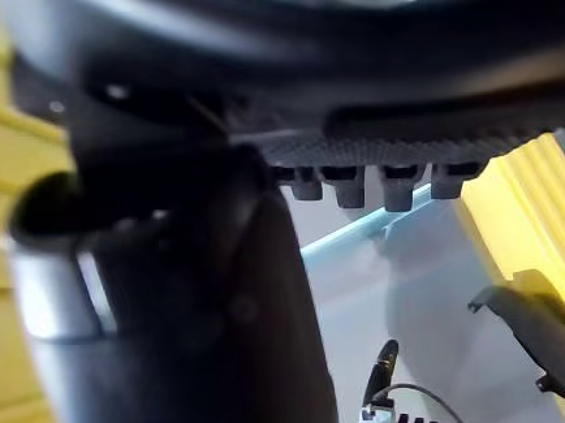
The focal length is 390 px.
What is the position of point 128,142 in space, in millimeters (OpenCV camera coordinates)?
(-21, -9, 59)

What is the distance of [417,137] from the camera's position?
0.063 meters

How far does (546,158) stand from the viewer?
271mm

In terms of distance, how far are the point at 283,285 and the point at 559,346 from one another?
1.048ft

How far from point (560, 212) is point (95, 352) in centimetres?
31.0

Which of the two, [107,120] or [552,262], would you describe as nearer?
[107,120]

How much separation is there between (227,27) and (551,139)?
301 millimetres

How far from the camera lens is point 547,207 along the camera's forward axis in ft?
0.883

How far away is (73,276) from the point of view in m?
0.051

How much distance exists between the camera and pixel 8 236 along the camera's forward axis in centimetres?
5.4

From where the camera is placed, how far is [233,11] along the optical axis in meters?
0.050

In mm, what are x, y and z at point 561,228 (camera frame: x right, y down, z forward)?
(203, 12, 264)

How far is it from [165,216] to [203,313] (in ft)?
0.045

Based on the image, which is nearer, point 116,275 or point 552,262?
point 116,275

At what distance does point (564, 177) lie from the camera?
266 millimetres

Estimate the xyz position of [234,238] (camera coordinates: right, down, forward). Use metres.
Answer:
(-0.007, 0.004, 0.057)

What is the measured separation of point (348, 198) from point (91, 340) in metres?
0.093

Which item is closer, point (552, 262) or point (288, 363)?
point (288, 363)

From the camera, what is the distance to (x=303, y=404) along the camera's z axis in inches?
2.51

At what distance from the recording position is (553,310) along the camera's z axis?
1.028 ft
